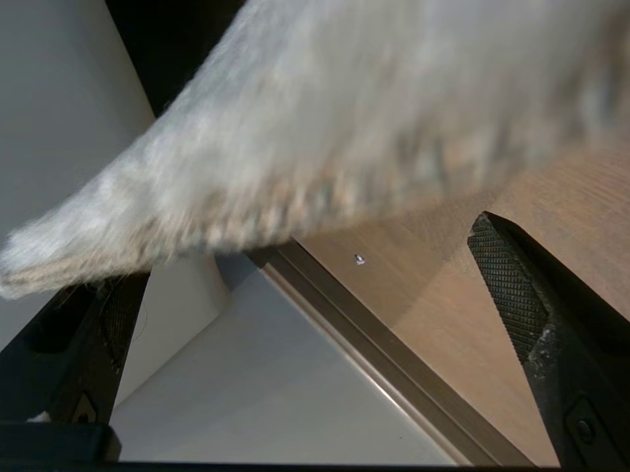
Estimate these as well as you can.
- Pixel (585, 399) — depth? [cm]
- 7.4 centimetres
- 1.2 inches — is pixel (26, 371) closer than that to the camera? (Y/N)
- N
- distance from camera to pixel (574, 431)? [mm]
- 78 millimetres
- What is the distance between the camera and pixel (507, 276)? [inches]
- 4.0 inches
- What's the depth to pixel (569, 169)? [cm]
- 24.7 centimetres
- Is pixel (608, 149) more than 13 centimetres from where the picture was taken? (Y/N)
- Y
